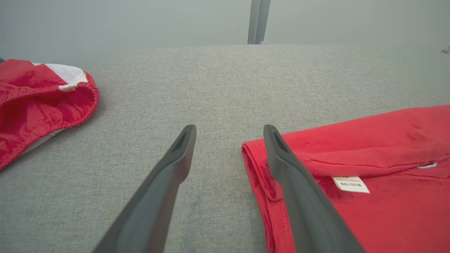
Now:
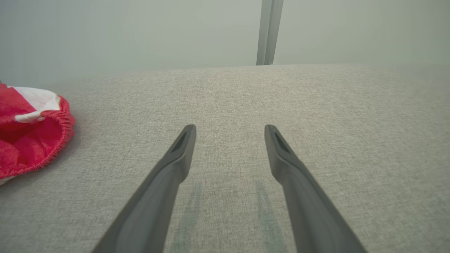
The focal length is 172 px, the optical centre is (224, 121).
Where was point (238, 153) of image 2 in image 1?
[223, 113]
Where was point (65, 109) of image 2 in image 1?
[91, 81]
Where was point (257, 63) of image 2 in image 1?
[248, 40]
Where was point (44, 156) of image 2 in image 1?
[80, 116]
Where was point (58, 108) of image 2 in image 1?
[86, 80]
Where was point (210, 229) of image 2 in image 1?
[203, 157]
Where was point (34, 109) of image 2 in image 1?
[65, 82]
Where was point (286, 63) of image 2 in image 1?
[276, 41]
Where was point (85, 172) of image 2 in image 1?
[115, 126]
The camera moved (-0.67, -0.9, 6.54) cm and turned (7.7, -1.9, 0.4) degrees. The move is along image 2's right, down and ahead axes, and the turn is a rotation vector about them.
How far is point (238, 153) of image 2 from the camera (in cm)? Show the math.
In image 1: (223, 113)
Lens distortion: small
Without the rotation = (223, 113) rotated by (-7.7, 1.9, -0.4) degrees = (229, 136)
Parallax in y = 136 − 153 = -17 px
Pixels from centre = 136 − 121 = 15 px
Depth = (focal length × move down − pixels from centre × move ahead) ÷ parallax = (172 × (-0.9) − 15 × 6.54) ÷ (-17) = (-154.8 − 98.1) ÷ (-17) = -252.9 ÷ (-17) = 14.9 cm
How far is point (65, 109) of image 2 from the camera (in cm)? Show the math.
In image 1: (91, 81)
Lens distortion: too large to triangulate
Depth by eye ≈ 16.9 cm
